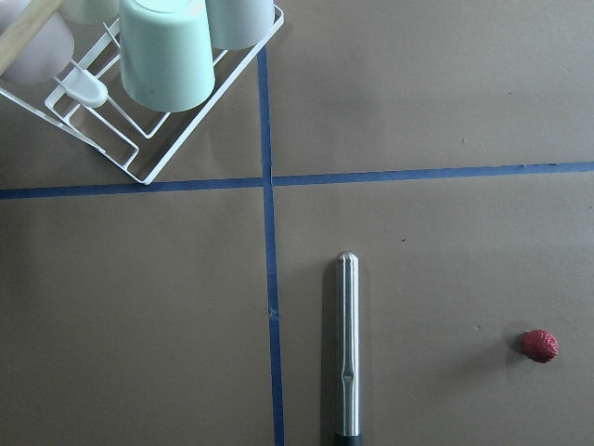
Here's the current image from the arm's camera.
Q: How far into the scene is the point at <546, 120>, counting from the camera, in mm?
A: 451 mm
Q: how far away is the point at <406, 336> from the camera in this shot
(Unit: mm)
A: 433 mm
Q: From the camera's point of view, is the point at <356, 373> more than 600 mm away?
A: No
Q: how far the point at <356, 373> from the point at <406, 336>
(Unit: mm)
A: 65 mm
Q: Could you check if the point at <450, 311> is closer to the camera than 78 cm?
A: Yes
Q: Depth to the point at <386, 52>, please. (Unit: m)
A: 0.453 m
